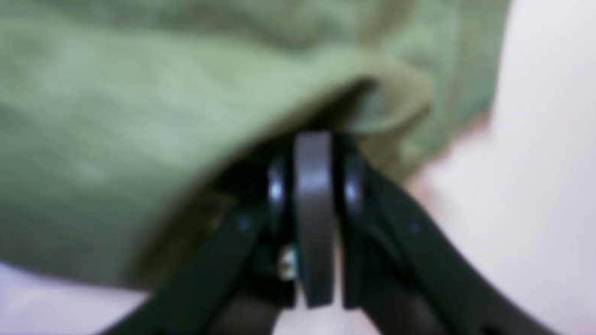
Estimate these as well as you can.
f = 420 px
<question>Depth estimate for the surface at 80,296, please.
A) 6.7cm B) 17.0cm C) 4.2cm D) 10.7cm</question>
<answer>B</answer>
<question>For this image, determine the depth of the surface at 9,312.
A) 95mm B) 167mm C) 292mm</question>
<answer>B</answer>
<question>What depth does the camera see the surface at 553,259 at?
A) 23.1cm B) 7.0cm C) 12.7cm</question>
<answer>A</answer>
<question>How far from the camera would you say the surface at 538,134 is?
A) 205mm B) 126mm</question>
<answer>A</answer>
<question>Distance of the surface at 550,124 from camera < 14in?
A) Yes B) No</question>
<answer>A</answer>
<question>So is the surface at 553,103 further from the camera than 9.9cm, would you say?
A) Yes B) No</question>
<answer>A</answer>
